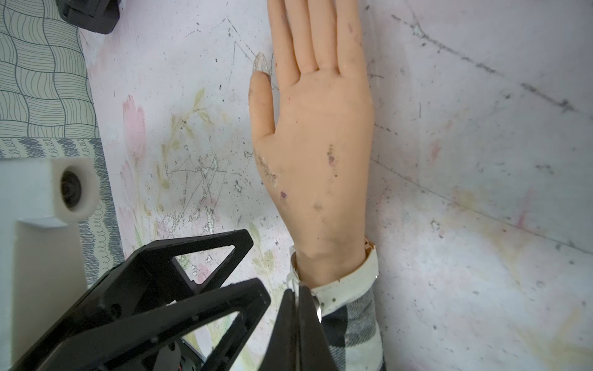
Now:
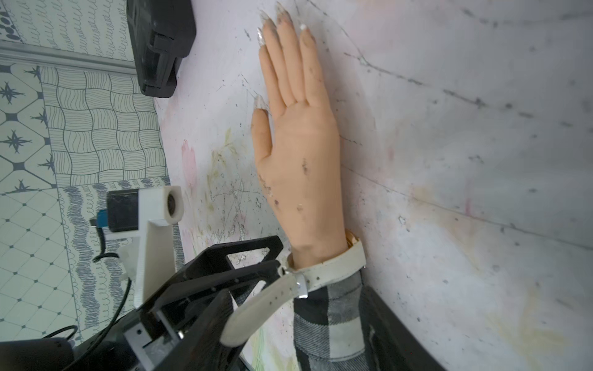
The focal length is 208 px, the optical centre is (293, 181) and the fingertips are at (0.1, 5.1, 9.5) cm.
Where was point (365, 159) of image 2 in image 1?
[398, 152]
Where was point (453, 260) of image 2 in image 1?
[491, 272]
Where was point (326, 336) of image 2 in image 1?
[342, 360]
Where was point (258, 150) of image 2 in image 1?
[258, 125]
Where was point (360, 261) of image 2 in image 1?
[376, 269]
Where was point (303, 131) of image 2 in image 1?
[331, 109]
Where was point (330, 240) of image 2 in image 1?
[351, 249]
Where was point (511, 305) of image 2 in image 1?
[548, 320]
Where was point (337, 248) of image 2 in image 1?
[357, 258]
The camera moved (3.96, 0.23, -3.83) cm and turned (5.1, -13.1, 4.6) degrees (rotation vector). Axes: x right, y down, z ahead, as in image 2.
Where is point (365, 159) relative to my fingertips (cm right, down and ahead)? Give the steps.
Match in image 1: (398, 152)
Lens distortion: small
With the camera's turn undone = (398, 152) rotated by (-5.1, 13.1, -4.6) degrees = (463, 156)
Shift in x = 463 - 365 = 98 px
Pixels from centre = 463 - 293 = 170 px
Depth = (focal length · move right - pixels from centre · move ahead) / shift = (208 · 3.96 - 170 · (-3.83)) / 98 = (823.68 - (-651.1)) / 98 = 1474.78 / 98 = 15.0 cm
Right of the camera = (x - centre x) · depth / focal length = (365 - 293) · 15.0 / 208 = 5.2 cm
Down from the camera = (y - centre y) · depth / focal length = (159 - 181) · 15.0 / 208 = -1.6 cm
From the fingertips = (right, down, depth) - fingertips = (5.2, -1.6, 15.0) - (0.1, 5.1, 9.5) = (5.1, -6.7, 5.5) cm
Is that point where the fingertips would close? no
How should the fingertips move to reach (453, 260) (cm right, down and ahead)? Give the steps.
Match in image 1: (491, 272)
Lens distortion: small
With the camera's turn undone = (491, 272) rotated by (-5.1, 13.1, -4.6) degrees = (637, 305)
Shift in x = 637 - 453 = 184 px
Pixels from centre = 637 - 293 = 344 px
Depth = (focal length · move right - pixels from centre · move ahead) / shift = (208 · 3.96 - 344 · (-3.83)) / 184 = (823.68 - (-1317.52)) / 184 = 2141.2 / 184 = 11.6 cm
Right of the camera ≈ 9.0 cm
Down from the camera ≈ 4.1 cm
From the fingertips = (right, down, depth) - fingertips = (9.0, 4.1, 11.6) - (0.1, 5.1, 9.5) = (8.9, -1.0, 2.1) cm
Is that point where the fingertips would close? no
